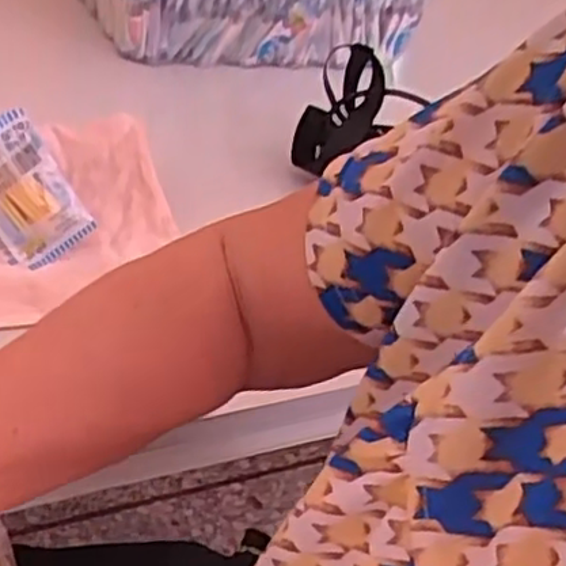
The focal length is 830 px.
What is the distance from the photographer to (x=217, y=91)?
107.2 cm

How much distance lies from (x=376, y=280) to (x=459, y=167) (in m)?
0.049

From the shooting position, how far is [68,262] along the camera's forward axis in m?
0.610

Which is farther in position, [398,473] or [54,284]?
[54,284]

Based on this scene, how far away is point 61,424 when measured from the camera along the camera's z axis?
30.0cm

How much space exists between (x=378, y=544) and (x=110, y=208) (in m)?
0.449

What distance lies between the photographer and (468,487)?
257 millimetres

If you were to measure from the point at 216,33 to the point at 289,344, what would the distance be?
0.727 metres

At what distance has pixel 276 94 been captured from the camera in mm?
1096

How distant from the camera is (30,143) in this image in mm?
596

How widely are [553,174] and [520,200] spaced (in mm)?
11

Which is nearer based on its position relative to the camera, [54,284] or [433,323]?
[433,323]

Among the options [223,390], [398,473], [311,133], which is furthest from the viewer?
[311,133]

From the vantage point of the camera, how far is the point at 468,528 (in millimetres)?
256

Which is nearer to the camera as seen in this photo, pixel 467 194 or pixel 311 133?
pixel 467 194

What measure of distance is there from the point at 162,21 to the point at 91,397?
74.7cm

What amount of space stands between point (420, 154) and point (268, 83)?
0.799m

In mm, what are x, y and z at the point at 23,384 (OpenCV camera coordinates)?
(-96, 37, 295)

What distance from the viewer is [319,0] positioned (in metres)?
1.031

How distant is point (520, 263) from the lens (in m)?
0.274

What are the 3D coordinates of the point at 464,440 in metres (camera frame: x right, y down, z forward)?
(0.054, 0.048, 0.257)

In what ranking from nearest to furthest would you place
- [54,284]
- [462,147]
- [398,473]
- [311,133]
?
1. [398,473]
2. [462,147]
3. [54,284]
4. [311,133]

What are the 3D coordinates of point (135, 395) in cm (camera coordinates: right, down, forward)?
(-5.9, 4.5, 32.3)
